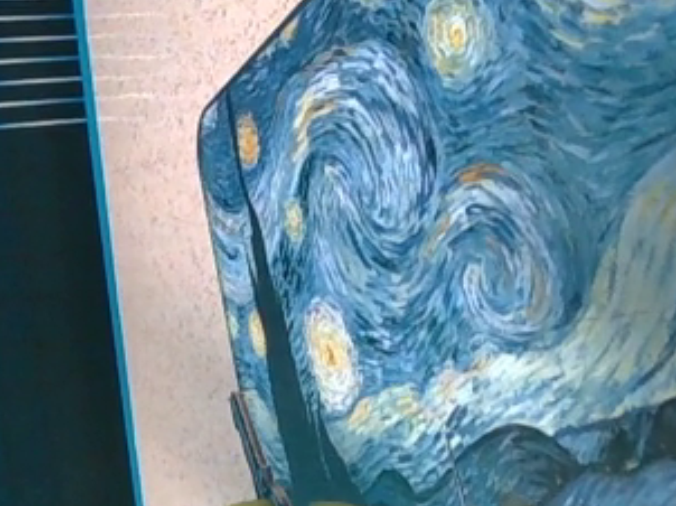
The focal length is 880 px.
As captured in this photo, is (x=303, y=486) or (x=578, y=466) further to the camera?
(x=303, y=486)

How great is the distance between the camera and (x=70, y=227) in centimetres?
75.9

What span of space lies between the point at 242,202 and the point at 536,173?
108mm

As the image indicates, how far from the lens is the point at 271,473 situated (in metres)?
0.219

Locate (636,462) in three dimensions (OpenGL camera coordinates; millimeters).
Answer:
(35, -25, -106)

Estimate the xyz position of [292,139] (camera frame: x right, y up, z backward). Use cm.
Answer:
(-1.0, 2.3, -18.0)

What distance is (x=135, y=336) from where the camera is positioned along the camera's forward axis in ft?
2.163

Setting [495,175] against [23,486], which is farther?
[23,486]

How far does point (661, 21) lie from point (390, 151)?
0.193ft

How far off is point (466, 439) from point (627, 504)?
3.3 centimetres

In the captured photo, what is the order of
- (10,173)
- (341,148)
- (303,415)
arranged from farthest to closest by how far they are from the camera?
1. (10,173)
2. (303,415)
3. (341,148)

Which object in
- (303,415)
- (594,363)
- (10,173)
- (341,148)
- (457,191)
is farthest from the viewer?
(10,173)

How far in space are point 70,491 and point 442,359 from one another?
699 mm

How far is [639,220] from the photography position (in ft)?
0.327

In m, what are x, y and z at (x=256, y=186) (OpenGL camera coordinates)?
(-0.019, 0.015, -0.201)

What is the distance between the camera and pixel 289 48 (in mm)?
175

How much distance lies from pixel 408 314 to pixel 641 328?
51 mm

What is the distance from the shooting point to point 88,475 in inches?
30.32

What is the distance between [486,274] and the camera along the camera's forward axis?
4.99 inches

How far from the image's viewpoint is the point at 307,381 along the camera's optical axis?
0.190 meters

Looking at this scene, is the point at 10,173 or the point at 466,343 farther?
the point at 10,173

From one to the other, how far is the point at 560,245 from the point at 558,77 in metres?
0.021

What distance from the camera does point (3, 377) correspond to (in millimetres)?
736
